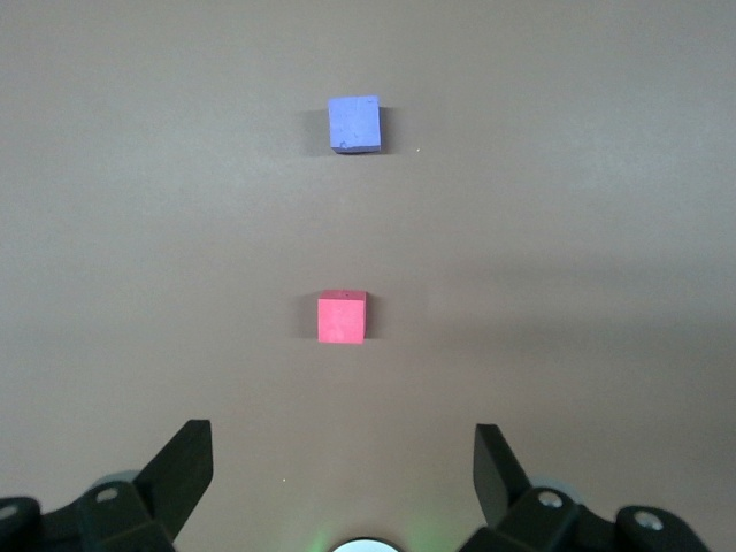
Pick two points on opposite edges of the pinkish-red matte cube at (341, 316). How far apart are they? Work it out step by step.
True span ≈ 6.0 cm
Opposite edges: (319, 316), (365, 316)
Span in the image = 365 - 319 = 46 px
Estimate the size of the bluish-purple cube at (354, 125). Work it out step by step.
True span ≈ 6.5 cm
Opposite edges: (353, 96), (356, 151)
Span in the image = sqrt((356 - 353)^2 + (151 - 96)^2) = 55 px
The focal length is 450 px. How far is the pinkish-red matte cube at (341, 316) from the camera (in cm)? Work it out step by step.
Distance from the camera = focal length * true span / span in the image = 450 * 6.0 / 46 = 58.7 cm
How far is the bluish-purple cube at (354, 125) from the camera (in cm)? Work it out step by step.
Distance from the camera = focal length * true span / span in the image = 450 * 6.5 / 55 = 53.2 cm
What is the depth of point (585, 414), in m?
0.655
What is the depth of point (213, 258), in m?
0.633
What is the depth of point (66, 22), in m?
0.587
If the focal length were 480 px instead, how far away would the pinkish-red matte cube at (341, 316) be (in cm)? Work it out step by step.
Distance from the camera = focal length * true span / span in the image = 480 * 6.0 / 46 = 62.6 cm
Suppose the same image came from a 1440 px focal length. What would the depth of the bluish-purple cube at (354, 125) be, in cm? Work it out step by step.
Distance from the camera = focal length * true span / span in the image = 1440 * 6.5 / 55 = 170.2 cm
